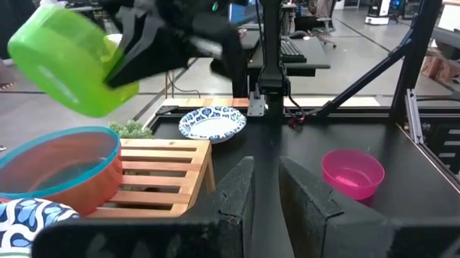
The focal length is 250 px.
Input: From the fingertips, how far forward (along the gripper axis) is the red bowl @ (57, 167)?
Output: 16 cm
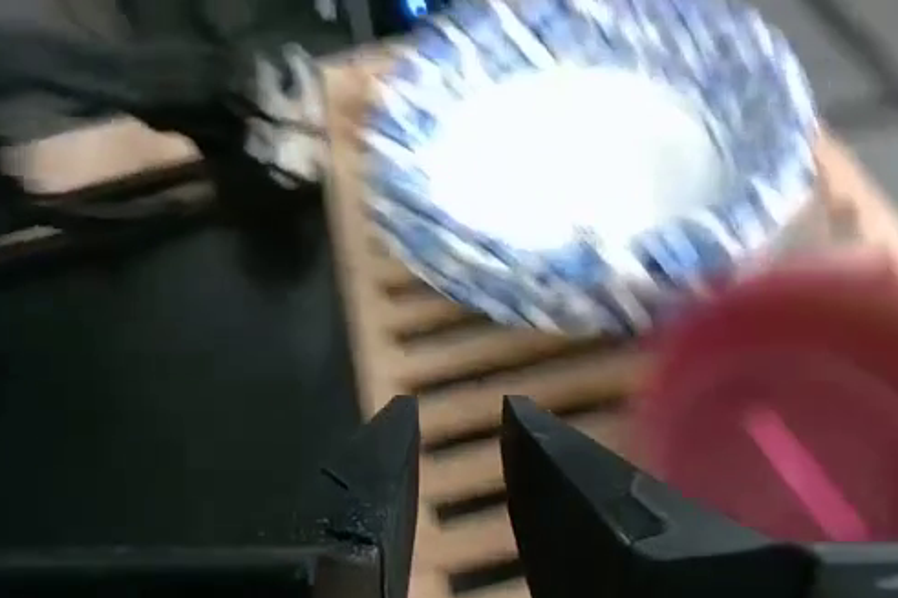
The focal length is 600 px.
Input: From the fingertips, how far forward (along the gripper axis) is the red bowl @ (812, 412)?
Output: 8 cm
